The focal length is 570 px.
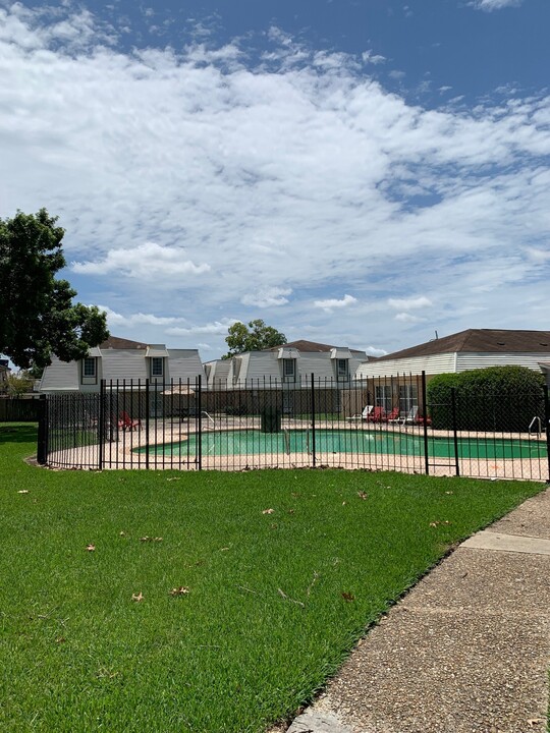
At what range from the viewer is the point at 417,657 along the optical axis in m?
3.67

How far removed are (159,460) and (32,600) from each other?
12278 mm

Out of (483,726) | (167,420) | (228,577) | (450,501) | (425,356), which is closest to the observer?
(483,726)

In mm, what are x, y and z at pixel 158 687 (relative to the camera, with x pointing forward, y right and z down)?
(3221, -657, 1809)

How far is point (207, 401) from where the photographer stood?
4356 centimetres

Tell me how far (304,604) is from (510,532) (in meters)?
3.57

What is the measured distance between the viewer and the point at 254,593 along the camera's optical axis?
470 cm

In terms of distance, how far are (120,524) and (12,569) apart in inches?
76.5

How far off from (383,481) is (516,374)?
15.0m

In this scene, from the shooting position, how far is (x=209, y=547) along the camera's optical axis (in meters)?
6.12

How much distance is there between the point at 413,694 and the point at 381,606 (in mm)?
1258

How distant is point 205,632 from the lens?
3.94 m

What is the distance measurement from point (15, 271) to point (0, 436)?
6823 mm

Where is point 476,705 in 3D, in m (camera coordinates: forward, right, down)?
(3.10, 1.09, 1.83)

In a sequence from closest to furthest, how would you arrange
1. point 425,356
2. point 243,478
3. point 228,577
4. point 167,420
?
point 228,577 < point 243,478 < point 425,356 < point 167,420

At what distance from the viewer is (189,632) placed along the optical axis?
3.94 metres

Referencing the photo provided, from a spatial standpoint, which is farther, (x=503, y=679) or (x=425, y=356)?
(x=425, y=356)

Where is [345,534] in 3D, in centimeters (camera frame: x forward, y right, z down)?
(659, 82, 194)

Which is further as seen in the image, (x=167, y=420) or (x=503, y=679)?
(x=167, y=420)

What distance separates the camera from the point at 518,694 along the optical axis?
3.21 metres

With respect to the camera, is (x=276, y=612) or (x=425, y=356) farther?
(x=425, y=356)

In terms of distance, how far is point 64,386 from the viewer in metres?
41.4

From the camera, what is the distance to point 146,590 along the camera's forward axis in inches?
188
